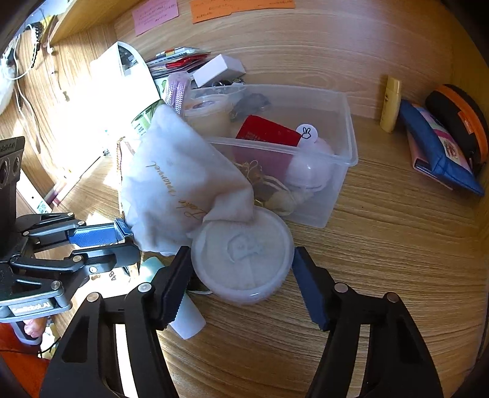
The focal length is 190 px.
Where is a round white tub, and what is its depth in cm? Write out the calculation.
Pixel: (241, 260)
Opposite edges: (195, 273), (293, 241)
Span in pixels = √((293 - 195)² + (273 - 241)²) = 103 px
Actual span ≈ 6.2 cm
Depth = focal length × actual span / span in pixels = 190 × 6.2 / 103 = 11.4 cm
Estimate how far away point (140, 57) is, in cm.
21.1
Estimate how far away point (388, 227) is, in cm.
13.5
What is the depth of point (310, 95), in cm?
20.0
